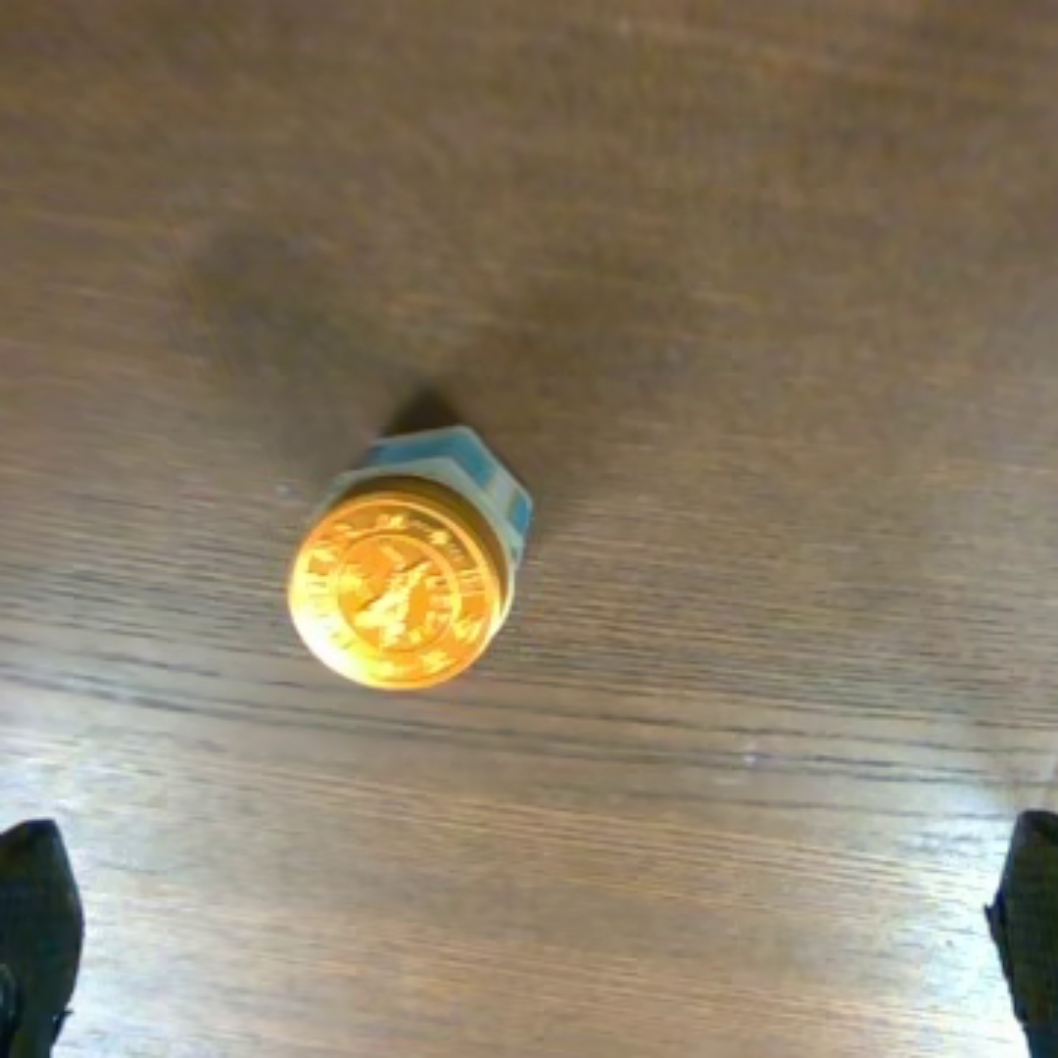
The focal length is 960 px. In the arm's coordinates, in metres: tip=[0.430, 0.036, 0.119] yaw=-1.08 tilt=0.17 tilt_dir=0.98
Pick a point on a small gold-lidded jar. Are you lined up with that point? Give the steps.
Small gold-lidded jar: at (404, 577)
Where the gripper would land: (588, 508)
Error right in the picture ≈ -0.030 m
Error up in the picture ≈ 0.001 m
Picture right, in the arm's axes = (cos(yaw), sin(yaw)) = (cos(-1.08), sin(-1.08)) = (0.471, -0.882)
Picture up, in the arm's axes = (-sin(yaw), cos(yaw)) = (0.882, 0.471)
Move = error right × picture right + error up × picture up = -0.030 × (0.471, -0.882) + 0.001 × (0.882, 0.471) = (-0.013, 0.027) m
New position = tip + move = (0.430, 0.036) + (-0.013, 0.027) = (0.417, 0.063) m
Distance to move = √((-0.013)² + 0.027²) = 0.030 m
Lined up (within 0.02 m)? 0.030 ≥ 0.02, so no
